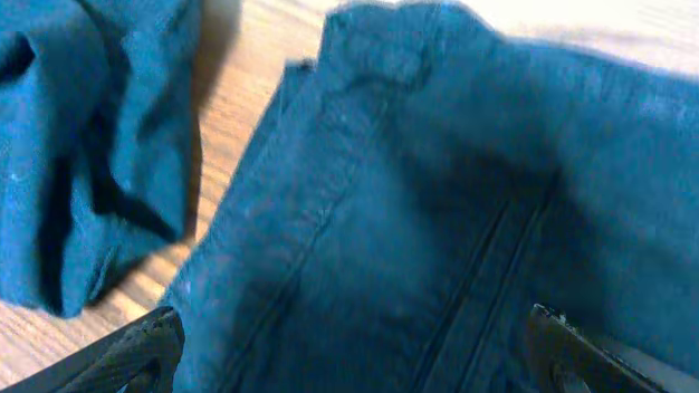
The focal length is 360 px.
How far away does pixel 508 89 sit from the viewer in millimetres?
199

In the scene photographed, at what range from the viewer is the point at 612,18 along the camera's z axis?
0.232 m

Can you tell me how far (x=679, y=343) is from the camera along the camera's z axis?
0.467 feet

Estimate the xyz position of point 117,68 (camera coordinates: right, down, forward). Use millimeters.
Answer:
(-104, -58, 163)

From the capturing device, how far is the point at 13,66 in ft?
0.508

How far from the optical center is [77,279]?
0.141m

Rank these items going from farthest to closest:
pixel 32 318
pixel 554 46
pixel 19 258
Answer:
pixel 554 46 → pixel 32 318 → pixel 19 258

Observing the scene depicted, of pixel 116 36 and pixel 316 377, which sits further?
pixel 116 36

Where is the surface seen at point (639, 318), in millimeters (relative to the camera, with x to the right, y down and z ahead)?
(121, 51, 147)

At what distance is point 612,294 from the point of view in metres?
0.152

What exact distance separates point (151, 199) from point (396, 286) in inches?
4.45

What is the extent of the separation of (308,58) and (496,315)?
17.3cm

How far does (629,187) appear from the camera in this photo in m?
0.173

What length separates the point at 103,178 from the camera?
0.492 ft

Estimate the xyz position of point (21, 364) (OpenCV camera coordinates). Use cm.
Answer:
(-13.1, 6.7, 14.5)

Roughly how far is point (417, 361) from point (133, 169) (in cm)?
14.2

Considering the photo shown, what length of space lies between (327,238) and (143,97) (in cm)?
10.4

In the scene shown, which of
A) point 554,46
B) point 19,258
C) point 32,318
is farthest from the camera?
point 554,46

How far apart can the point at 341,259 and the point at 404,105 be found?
0.092 meters

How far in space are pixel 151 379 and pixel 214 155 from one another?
0.125m

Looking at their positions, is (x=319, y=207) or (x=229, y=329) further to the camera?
(x=319, y=207)

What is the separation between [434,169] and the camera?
0.591ft
